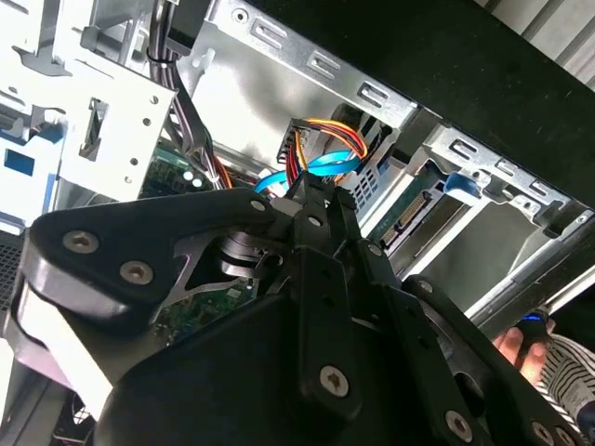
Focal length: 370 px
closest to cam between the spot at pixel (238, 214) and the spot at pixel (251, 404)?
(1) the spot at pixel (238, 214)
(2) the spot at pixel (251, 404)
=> 2
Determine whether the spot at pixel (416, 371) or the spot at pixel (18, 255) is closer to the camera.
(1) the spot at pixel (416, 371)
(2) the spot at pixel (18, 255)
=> 1
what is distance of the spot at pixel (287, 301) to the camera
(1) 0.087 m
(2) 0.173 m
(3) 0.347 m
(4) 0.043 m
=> 1
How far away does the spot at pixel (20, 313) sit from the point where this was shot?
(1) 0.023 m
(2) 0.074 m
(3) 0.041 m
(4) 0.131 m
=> 2
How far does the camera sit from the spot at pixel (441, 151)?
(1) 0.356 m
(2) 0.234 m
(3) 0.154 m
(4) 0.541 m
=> 3
